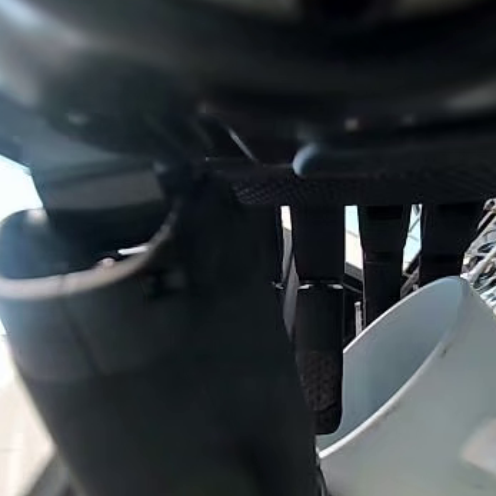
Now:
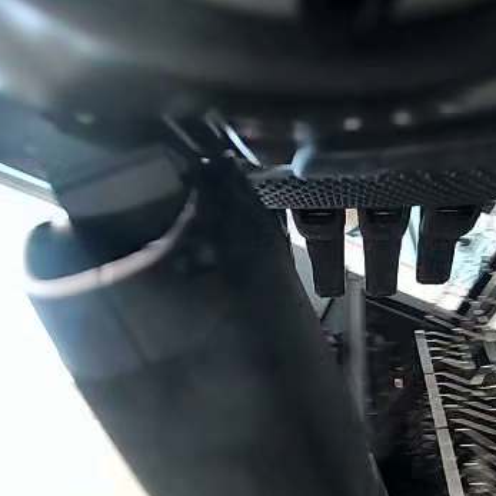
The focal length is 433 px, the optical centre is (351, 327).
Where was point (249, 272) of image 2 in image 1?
on the gripper
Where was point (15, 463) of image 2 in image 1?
out of view
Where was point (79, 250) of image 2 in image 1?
on the gripper
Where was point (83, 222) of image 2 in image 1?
on the gripper
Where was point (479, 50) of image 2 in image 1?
on the gripper
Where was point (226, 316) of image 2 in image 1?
on the gripper
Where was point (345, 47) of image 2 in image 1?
on the gripper
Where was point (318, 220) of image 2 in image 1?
on the gripper
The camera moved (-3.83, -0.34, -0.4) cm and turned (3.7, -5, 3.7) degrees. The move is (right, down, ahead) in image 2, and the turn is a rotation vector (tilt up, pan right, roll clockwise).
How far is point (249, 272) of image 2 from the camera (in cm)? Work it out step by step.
Same point in image 1: it moves with the camera, so can't triangulate
Estimated depth ~ 5.3 cm
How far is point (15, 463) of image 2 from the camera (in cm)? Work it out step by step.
Same point in image 1: out of view, so can't triangulate
Estimated depth ~ 73.8 cm
